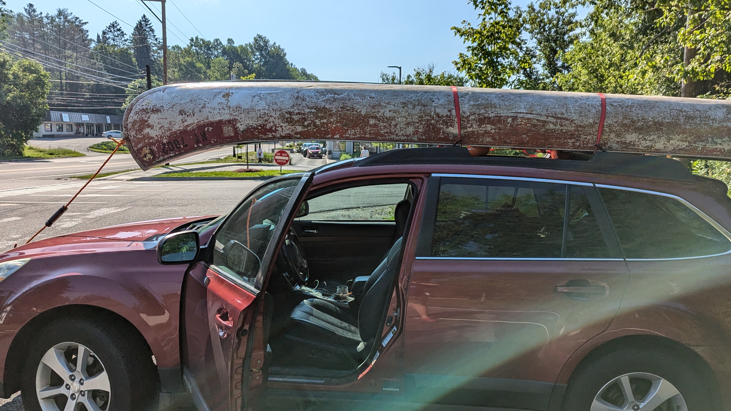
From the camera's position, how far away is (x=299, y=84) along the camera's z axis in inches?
116

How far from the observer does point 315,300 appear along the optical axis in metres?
3.58

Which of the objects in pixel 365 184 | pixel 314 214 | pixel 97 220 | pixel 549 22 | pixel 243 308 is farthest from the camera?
pixel 549 22

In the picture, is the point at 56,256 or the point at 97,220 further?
the point at 97,220

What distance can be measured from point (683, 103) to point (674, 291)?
0.98 meters

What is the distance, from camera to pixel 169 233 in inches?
143

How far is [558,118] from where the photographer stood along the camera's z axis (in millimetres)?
2749

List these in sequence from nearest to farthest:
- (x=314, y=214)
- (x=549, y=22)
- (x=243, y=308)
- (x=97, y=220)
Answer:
(x=243, y=308)
(x=314, y=214)
(x=97, y=220)
(x=549, y=22)

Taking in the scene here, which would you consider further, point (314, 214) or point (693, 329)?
point (314, 214)

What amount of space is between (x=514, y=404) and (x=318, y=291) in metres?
1.94

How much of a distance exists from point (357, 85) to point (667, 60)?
34.8 ft

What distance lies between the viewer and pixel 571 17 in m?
31.2

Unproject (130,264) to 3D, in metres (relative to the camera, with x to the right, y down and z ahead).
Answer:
(-1.33, 0.33, 3.02)

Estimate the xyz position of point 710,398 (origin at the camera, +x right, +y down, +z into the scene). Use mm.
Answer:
(1727, 968, 2611)

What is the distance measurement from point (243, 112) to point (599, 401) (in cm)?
235

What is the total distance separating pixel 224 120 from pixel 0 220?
1128 centimetres

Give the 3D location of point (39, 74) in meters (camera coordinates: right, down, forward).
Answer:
(-28.23, -11.33, 46.90)

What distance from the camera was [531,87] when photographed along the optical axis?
44.4ft

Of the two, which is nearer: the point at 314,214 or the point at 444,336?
the point at 444,336

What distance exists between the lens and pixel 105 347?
2879 millimetres

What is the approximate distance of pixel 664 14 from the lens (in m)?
11.0

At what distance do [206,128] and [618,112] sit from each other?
7.03 ft

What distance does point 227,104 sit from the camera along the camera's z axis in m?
2.82
